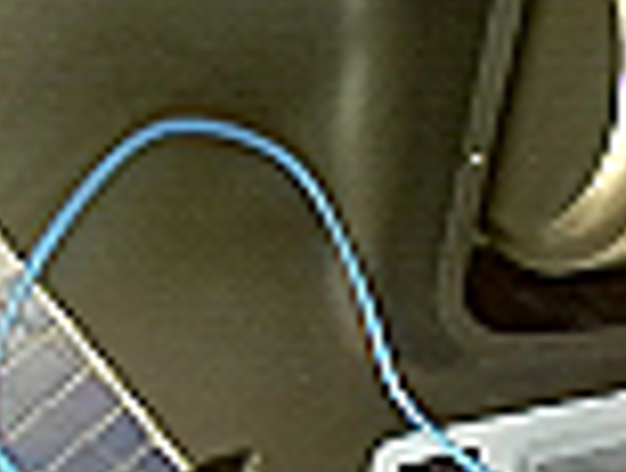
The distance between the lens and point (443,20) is 8.9 inches.
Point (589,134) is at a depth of 8.0 inches.
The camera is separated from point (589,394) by 13.5 inches.
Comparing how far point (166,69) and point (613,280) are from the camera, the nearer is point (166,69).
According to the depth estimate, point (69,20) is 8.3 inches from the camera.
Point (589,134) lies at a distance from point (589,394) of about 7.2 inches.
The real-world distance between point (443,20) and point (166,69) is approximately 3.5 inches.
